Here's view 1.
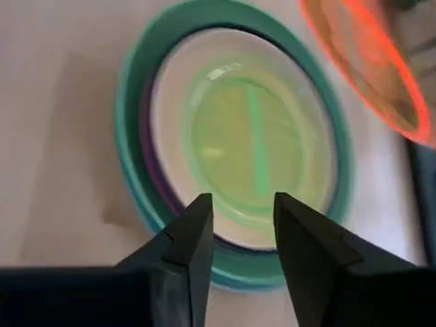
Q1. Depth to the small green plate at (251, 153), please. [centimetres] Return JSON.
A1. {"estimate_cm": 25.0}

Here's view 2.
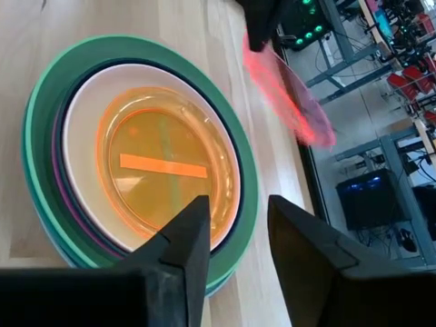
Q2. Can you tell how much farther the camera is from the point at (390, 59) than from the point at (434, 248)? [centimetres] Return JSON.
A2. {"estimate_cm": 72.8}

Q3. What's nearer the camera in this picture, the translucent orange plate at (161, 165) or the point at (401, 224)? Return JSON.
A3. {"estimate": "translucent orange plate at (161, 165)"}

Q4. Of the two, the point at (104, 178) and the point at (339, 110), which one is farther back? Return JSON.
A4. {"estimate": "point at (339, 110)"}

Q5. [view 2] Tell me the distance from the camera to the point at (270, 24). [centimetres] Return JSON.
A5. {"estimate_cm": 29.0}

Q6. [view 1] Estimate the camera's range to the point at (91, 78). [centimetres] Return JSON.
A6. {"estimate_cm": 23.2}

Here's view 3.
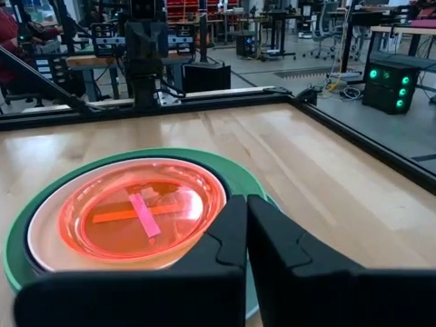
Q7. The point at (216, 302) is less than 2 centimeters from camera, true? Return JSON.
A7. {"estimate": false}

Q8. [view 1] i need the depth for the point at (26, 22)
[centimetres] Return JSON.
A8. {"estimate_cm": 21.6}

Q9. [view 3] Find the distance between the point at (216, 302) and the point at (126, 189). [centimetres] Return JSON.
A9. {"estimate_cm": 30.7}

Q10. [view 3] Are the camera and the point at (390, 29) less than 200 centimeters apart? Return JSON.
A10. {"estimate": false}

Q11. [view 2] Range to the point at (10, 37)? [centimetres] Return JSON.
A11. {"estimate_cm": 25.5}

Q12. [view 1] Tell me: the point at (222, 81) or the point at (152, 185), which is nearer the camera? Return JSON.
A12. {"estimate": "point at (152, 185)"}

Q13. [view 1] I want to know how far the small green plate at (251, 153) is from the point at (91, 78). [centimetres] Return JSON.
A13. {"estimate_cm": 14.2}

